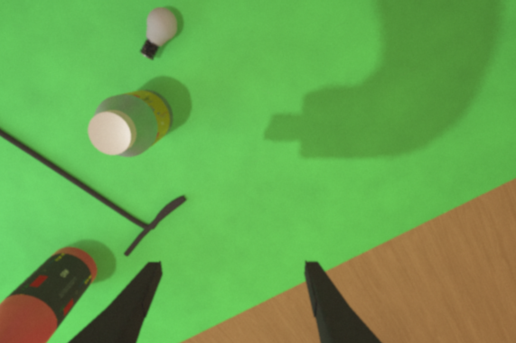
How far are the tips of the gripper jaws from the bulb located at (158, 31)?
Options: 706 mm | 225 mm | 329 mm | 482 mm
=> 225 mm
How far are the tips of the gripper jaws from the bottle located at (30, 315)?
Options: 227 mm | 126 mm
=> 227 mm
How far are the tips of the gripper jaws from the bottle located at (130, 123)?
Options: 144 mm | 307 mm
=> 144 mm
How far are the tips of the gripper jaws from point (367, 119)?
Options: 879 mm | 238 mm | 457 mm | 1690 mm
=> 238 mm
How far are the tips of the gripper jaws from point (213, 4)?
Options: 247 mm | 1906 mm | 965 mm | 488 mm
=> 247 mm
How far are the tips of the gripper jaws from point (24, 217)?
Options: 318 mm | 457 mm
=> 318 mm
